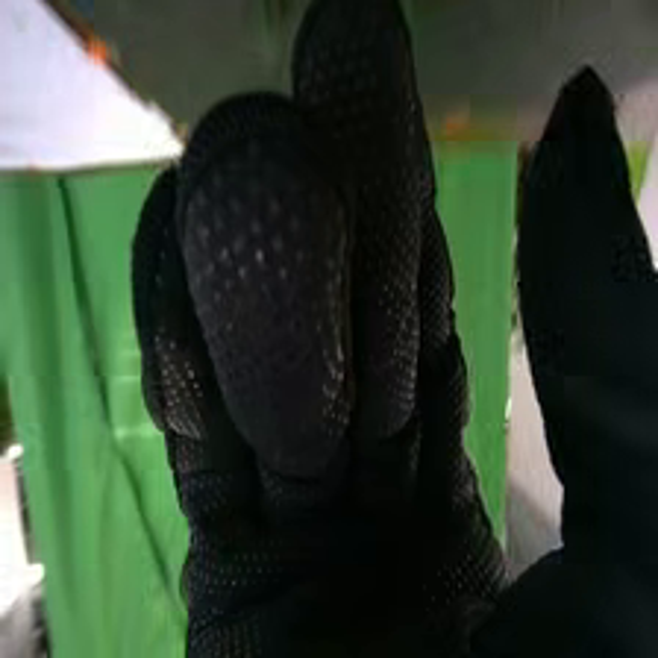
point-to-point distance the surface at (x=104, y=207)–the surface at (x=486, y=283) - 1.45 metres.
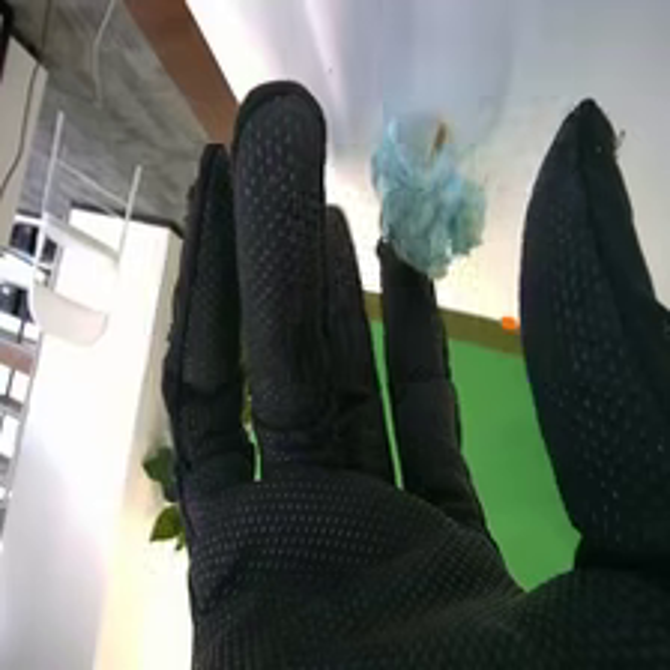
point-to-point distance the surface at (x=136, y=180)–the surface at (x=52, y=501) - 1.51 metres.
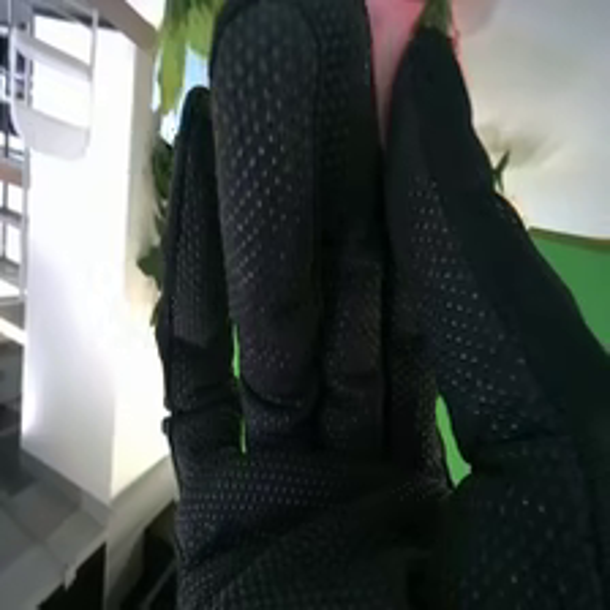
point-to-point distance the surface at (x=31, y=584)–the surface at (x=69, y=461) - 0.62 metres.
